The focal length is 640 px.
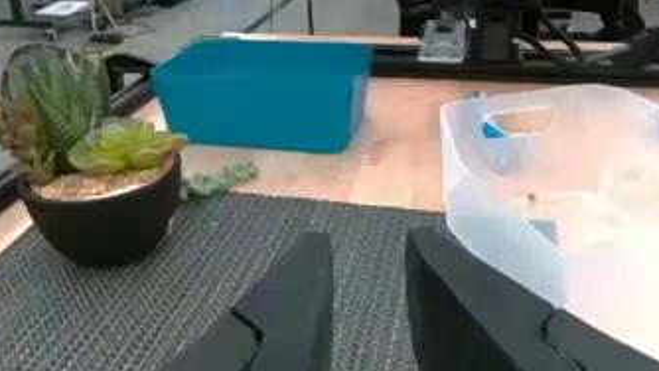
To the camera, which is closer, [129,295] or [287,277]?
[287,277]

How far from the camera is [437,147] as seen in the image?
562 millimetres

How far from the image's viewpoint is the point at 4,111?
385 millimetres

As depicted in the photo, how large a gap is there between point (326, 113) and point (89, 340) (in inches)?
10.58

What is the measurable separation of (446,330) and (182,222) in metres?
0.390

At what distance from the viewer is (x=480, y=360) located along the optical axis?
2.91 inches

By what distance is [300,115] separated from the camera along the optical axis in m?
0.540

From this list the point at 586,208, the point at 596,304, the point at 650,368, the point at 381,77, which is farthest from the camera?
the point at 381,77

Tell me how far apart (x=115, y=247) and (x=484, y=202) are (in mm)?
222

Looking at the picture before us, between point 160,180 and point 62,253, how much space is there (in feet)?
0.265

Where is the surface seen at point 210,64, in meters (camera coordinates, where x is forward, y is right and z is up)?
(0.652, -0.125, 0.126)

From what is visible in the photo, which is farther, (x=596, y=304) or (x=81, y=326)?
(x=81, y=326)

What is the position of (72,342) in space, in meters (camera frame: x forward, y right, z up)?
(0.345, -0.139, -0.084)

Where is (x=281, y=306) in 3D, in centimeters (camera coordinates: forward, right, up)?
(7.6, -0.6, -1.4)

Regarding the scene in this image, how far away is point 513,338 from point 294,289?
0.088 feet

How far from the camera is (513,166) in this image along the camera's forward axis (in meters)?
0.465

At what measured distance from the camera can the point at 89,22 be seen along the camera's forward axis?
3.987 m

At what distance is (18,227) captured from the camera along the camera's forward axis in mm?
454

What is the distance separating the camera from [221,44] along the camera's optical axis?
645 mm

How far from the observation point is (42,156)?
1.266 feet

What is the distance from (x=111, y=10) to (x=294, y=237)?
161.85 inches

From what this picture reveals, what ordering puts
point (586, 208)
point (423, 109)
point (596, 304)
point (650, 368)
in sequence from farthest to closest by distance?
point (423, 109) → point (586, 208) → point (596, 304) → point (650, 368)

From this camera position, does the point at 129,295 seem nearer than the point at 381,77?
Yes
